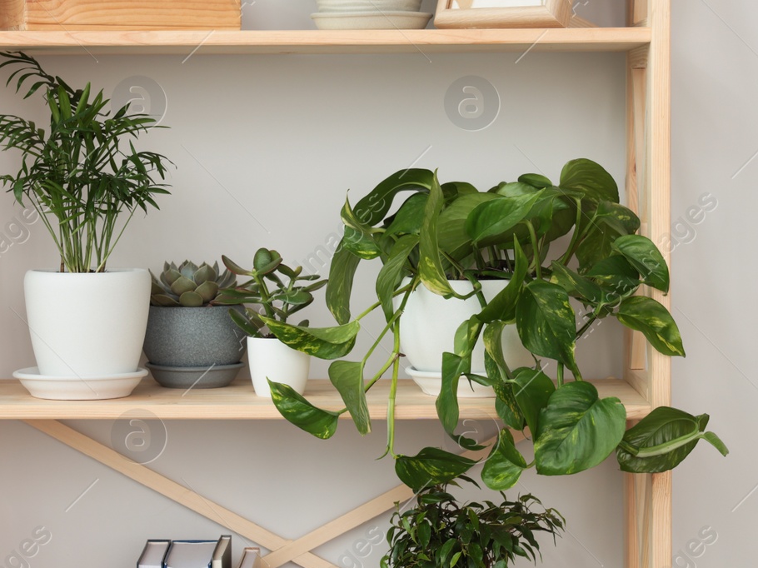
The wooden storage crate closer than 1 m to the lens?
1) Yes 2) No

2

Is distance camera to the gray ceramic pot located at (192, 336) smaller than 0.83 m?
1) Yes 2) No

2

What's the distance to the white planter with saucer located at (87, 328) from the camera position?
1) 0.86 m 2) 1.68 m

2

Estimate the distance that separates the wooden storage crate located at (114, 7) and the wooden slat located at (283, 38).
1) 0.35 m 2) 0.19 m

2

